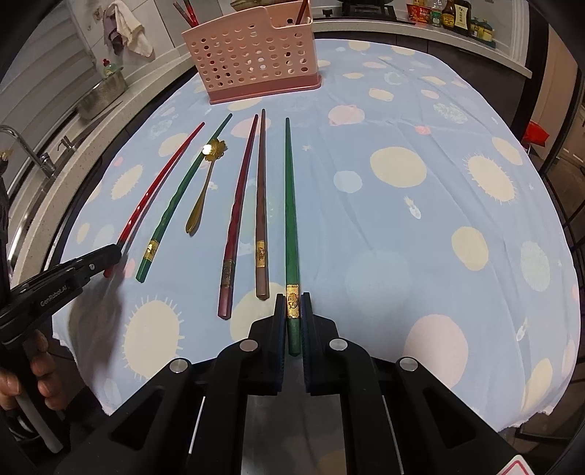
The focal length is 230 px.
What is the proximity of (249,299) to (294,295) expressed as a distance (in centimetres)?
3.1

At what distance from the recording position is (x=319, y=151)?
19.5 centimetres

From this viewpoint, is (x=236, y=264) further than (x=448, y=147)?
No

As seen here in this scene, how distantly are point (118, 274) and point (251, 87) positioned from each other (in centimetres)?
30.5

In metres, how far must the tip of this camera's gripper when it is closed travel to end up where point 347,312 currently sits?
0.031

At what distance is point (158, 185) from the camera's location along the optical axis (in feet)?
0.726

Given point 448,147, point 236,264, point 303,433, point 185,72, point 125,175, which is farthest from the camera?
point 185,72

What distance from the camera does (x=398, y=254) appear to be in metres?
0.137

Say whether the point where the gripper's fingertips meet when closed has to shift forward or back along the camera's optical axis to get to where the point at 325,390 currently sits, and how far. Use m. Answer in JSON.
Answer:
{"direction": "back", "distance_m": 0.070}

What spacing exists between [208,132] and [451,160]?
28.5 cm

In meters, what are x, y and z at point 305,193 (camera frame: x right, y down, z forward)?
(0.009, -0.040, 0.173)

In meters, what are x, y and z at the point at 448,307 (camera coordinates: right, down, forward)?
(0.096, 0.038, 0.113)

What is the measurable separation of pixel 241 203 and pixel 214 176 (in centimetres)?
5.5

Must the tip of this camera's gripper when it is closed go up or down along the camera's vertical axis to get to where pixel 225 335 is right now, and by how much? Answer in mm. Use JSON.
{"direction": "down", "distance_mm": 20}

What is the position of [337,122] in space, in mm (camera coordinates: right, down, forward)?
(47, -131, 214)

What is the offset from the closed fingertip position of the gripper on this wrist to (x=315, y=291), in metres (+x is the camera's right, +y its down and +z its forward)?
(0.012, -0.009, 0.006)

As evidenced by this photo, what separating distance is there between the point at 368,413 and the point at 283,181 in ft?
0.567

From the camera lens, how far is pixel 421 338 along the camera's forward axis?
4.28 inches

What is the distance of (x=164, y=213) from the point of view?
192 mm

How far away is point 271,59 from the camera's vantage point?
0.232 m

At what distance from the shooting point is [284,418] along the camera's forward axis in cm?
10.0

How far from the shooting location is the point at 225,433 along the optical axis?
36 millimetres

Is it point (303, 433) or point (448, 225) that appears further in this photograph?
point (448, 225)

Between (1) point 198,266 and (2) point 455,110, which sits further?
(2) point 455,110

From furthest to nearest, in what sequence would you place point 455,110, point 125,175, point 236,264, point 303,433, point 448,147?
1. point 125,175
2. point 455,110
3. point 448,147
4. point 236,264
5. point 303,433

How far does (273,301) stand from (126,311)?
0.442 feet

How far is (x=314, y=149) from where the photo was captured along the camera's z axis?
198 mm
